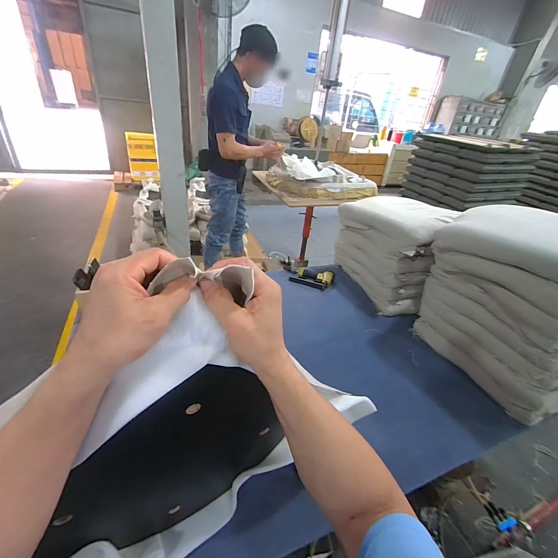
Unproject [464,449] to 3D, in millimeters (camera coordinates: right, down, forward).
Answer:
(498, 456, 782)

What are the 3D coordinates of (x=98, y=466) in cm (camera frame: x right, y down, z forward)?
(-36.0, 37.3, 59.7)

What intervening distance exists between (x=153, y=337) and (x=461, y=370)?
106.7 centimetres

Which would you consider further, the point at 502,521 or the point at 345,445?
the point at 502,521

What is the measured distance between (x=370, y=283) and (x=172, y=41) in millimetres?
1382

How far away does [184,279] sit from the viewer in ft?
1.01

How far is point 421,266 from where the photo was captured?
115.3cm

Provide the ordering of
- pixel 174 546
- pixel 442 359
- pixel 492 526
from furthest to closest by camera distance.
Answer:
1. pixel 492 526
2. pixel 442 359
3. pixel 174 546

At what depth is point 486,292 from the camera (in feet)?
2.87

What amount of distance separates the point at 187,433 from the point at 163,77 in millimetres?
1474

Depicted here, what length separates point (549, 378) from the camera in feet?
2.53

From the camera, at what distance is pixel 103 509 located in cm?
57.7

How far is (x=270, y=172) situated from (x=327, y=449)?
5.789ft

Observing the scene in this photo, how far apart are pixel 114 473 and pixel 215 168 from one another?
4.839ft

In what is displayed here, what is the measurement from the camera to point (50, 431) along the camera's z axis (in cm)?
25.1

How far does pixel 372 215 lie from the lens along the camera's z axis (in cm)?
119.7

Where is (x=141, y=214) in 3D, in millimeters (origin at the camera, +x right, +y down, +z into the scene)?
(-1145, -538, 2425)

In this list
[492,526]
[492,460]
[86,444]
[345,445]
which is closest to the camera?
[86,444]

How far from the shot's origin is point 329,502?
34.9cm

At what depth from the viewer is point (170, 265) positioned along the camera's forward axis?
11.14 inches

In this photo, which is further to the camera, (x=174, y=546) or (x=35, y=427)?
(x=174, y=546)

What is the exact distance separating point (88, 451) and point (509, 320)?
3.295 feet

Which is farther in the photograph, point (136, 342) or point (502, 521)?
point (502, 521)
